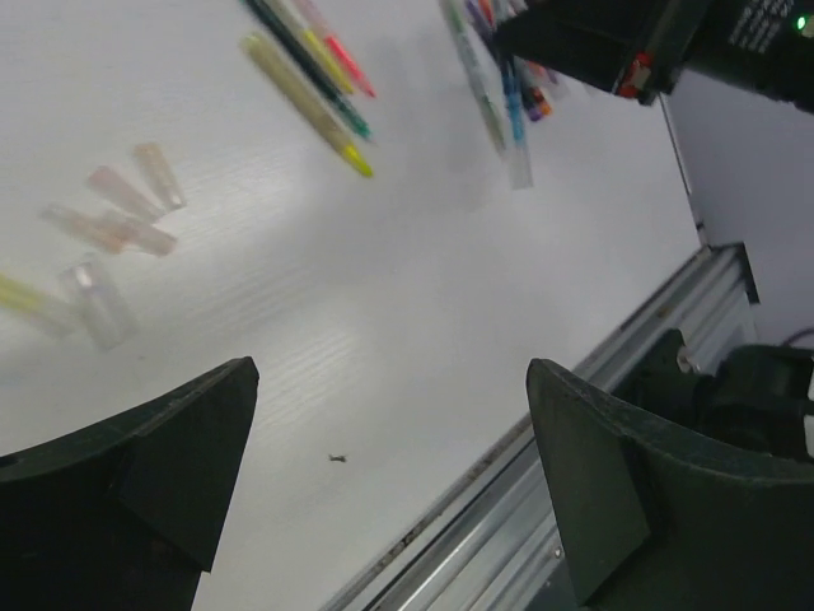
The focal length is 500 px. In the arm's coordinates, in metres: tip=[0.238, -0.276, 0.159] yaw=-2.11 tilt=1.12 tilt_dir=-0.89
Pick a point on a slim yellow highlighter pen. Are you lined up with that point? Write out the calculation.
Slim yellow highlighter pen: pixel (256, 45)
Where the gripper would land if it went straight down: (240, 369)
Error right in the image ≈ -0.002 m
Error up in the image ≈ 0.182 m
Image right, in the arm's axes = (cos(yaw), sin(yaw)) = (cos(-2.11), sin(-2.11)) = (-0.513, -0.858)
Image up, in the arm's axes = (-sin(yaw), cos(yaw)) = (0.858, -0.513)
Move = error right × image right + error up × image up = -0.002 × (-0.513, -0.858) + 0.182 × (0.858, -0.513) = (0.157, -0.092) m
New position = tip + move = (0.238, -0.276) + (0.157, -0.092) = (0.395, -0.368) m
Length of the move = √(0.157² + (-0.092)²) = 0.182 m
Lined up (within 0.02 m)? 0.182 ≥ 0.02, so no
